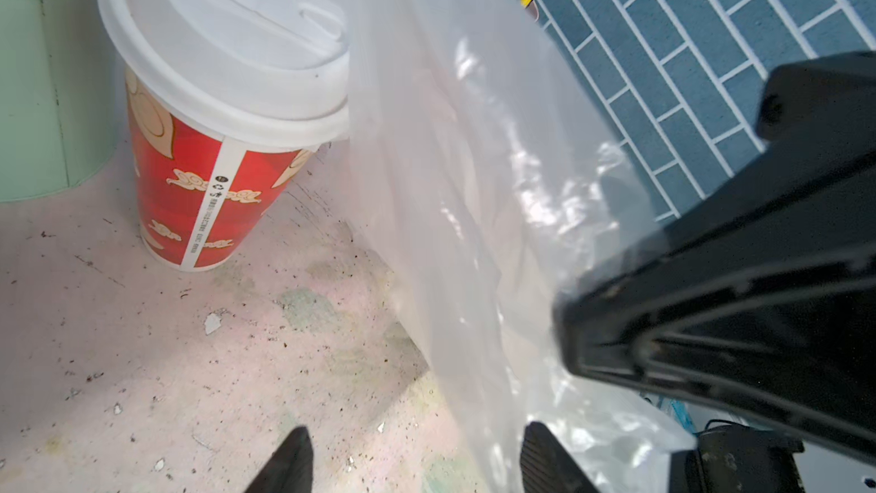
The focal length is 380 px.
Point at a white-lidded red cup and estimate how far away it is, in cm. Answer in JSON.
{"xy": [222, 14], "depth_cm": 11.7}
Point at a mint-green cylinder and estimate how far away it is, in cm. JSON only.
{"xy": [0, 45], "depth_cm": 13.8}
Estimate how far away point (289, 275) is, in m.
0.283
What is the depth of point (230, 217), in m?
0.184
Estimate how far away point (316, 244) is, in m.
0.305
